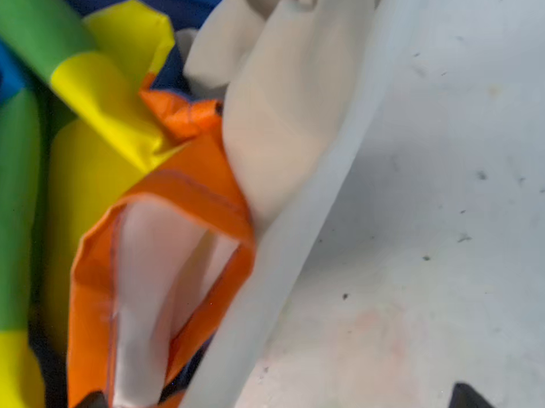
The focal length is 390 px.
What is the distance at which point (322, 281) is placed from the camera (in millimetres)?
208

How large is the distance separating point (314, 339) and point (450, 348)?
6.5 centimetres

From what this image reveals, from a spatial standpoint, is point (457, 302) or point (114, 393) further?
point (457, 302)

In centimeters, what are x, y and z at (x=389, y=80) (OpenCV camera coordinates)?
(6.9, -6.8, 22.3)

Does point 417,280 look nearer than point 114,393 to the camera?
No

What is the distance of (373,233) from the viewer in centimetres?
20.7

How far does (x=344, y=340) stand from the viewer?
0.200 m

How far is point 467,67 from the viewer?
213mm

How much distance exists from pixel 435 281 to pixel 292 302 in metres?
0.073

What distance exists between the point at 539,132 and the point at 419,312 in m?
0.106

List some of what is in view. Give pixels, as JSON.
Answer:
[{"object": "beige shorts", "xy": [280, 4]}, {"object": "orange hem", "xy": [167, 194]}]

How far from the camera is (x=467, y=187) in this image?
200mm

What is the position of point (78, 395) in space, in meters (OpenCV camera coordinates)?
(-0.063, 0.058, 0.129)

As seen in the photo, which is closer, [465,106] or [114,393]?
[114,393]

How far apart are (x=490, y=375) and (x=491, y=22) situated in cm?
17.5

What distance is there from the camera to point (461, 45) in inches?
8.53

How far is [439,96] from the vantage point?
21.4 cm

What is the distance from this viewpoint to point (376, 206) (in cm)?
21.0
